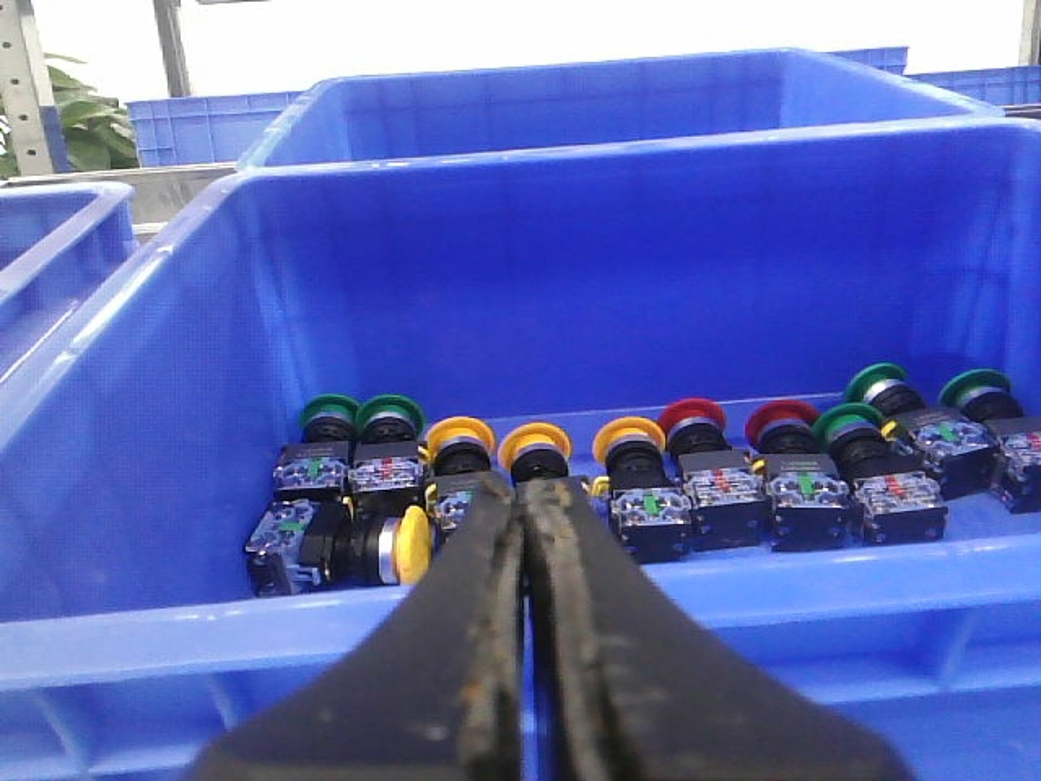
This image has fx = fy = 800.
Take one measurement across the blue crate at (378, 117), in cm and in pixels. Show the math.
True size ≈ 42.2 cm
Edges: (272, 125), (904, 80)
Apparent size = sqrt((904 - 272)^2 + (125 - 80)^2) = 634 px
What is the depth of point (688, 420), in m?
0.419
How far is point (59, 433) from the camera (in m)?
0.222
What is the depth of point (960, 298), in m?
0.458
